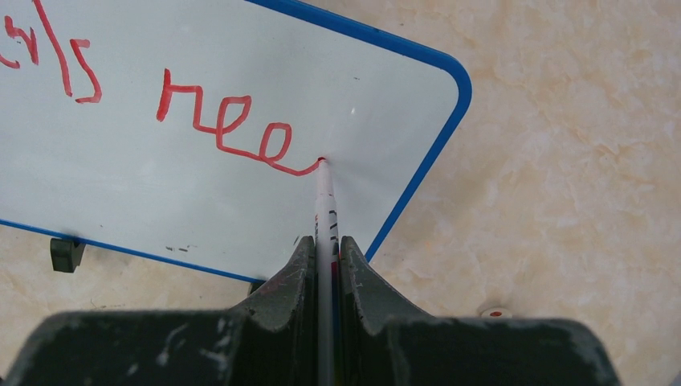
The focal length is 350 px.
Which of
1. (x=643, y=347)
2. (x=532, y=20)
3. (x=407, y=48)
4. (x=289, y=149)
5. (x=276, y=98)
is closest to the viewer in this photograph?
(x=407, y=48)

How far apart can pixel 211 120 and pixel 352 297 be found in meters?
0.137

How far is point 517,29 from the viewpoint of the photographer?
1.088 feet

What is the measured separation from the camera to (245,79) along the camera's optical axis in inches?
6.28

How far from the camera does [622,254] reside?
0.357 metres

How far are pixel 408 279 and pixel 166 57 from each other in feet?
0.863

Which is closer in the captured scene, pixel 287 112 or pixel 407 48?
pixel 407 48

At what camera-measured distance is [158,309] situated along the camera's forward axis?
0.308 m

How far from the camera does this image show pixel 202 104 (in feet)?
0.568

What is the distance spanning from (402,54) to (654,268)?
39.9 centimetres

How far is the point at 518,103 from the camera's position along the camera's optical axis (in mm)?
334

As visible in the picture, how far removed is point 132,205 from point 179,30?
14.4cm

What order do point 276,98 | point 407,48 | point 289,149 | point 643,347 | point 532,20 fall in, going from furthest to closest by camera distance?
1. point 643,347
2. point 532,20
3. point 289,149
4. point 276,98
5. point 407,48

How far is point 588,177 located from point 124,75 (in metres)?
0.400

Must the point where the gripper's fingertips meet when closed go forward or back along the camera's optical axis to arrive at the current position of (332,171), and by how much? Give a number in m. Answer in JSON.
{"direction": "forward", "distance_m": 0.045}

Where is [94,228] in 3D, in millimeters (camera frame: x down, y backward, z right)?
(25, -264, -190)

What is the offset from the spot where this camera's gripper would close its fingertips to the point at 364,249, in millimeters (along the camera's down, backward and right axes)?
(17, -93, 21)

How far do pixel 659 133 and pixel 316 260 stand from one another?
16.93 inches

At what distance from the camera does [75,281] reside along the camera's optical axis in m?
0.290

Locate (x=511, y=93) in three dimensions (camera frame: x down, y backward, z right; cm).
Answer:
(-9.8, -33.3, 16.4)

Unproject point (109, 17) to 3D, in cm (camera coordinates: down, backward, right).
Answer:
(-7.5, -14.5, -9.8)

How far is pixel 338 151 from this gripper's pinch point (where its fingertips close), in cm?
5.6

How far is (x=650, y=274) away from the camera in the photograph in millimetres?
362

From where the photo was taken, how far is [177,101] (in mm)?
174

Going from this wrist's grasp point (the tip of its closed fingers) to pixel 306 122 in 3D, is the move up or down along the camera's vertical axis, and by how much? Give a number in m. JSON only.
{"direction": "up", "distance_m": 0.057}
